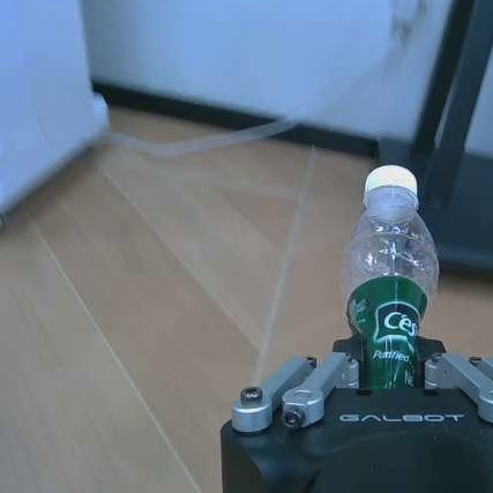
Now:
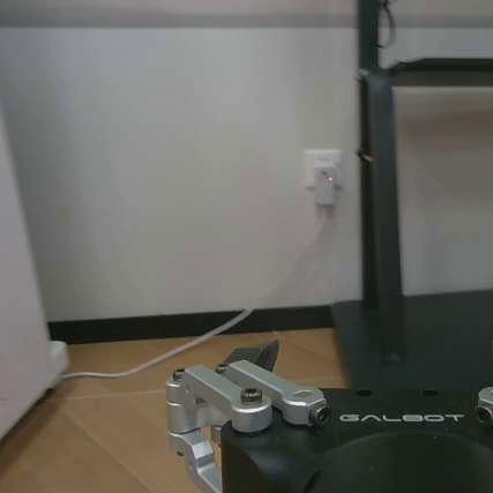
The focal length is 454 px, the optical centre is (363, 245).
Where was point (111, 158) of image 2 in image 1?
out of view
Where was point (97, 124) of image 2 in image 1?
out of view
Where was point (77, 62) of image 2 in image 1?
out of view
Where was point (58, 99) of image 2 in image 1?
out of view
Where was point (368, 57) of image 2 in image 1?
out of view
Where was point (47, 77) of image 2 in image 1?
out of view
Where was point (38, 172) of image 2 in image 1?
out of view
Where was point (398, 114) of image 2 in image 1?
out of view
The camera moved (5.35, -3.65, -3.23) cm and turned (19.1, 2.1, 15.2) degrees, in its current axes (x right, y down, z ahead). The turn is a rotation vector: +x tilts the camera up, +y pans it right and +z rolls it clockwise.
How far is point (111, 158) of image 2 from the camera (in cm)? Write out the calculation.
Same point in image 1: out of view, so can't triangulate
Depth: about 97.8 cm
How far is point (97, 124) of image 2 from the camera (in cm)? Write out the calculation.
Same point in image 1: out of view, so can't triangulate
Depth: about 95.7 cm
